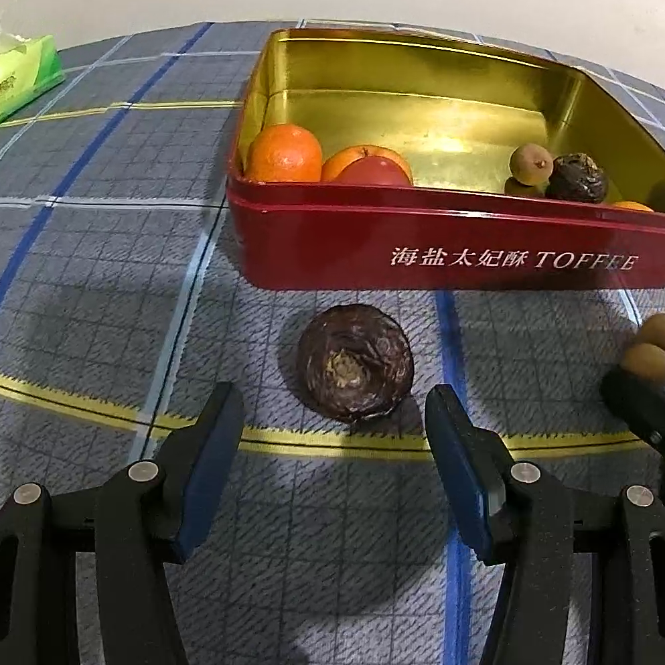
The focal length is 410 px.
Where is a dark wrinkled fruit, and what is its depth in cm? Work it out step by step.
Pixel: (354, 355)
Opposite edges: (343, 306), (366, 418)
Size in pixels = √((366 - 343)² + (418 - 306)²) = 114 px
True size ≈ 3.6 cm
Distance = focal length · true size / size in pixels = 410 · 3.6 / 114 = 12.9 cm
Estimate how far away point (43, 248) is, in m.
0.175
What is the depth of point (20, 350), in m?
0.139
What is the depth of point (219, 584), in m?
0.097
